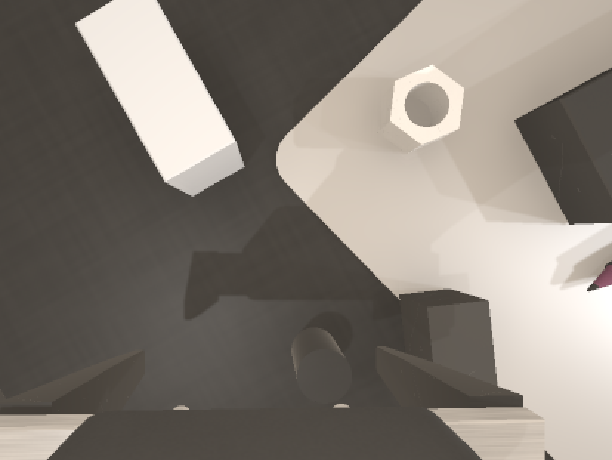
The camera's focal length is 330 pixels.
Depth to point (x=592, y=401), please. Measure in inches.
7.5 inches
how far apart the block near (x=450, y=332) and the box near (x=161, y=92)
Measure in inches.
6.1 inches
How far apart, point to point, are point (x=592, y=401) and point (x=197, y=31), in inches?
11.1 inches
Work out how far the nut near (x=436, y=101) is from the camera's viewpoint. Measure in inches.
6.9 inches
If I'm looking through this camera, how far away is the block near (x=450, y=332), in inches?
5.9 inches
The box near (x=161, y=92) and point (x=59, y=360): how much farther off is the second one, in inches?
1.4 inches
